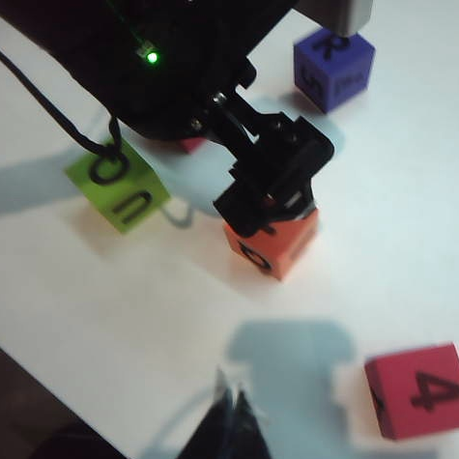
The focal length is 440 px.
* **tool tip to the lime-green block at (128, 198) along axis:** 23.9 centimeters
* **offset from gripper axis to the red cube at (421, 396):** right: 9.5 centimeters, down: 14.3 centimeters
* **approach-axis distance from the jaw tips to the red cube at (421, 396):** 11.4 centimeters
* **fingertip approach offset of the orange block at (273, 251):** 19.1 centimeters
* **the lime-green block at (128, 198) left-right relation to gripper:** left
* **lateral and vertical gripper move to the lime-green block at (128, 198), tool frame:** left: 11.0 centimeters, down: 7.6 centimeters
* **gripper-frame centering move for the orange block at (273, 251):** right: 0.5 centimeters, down: 9.1 centimeters
